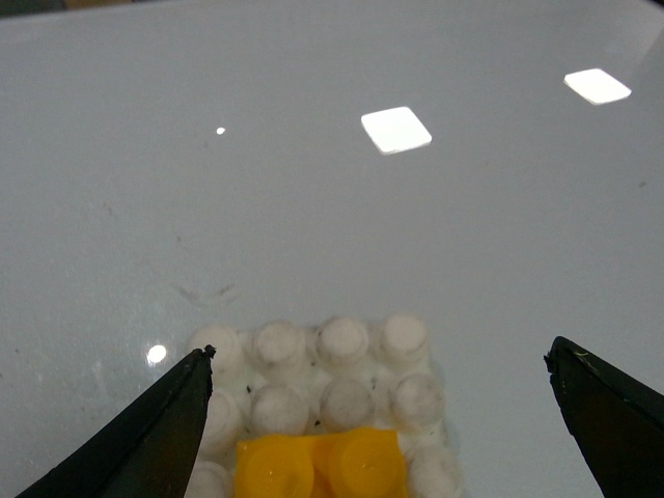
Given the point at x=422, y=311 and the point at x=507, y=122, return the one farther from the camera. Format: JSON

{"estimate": "point at x=507, y=122"}

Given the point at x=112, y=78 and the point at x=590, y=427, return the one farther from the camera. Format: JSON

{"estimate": "point at x=112, y=78"}

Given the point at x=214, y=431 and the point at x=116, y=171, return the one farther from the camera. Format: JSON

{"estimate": "point at x=116, y=171"}

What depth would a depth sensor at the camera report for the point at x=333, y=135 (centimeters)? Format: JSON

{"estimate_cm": 34.3}

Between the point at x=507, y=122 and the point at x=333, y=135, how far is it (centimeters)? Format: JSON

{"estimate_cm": 15.8}

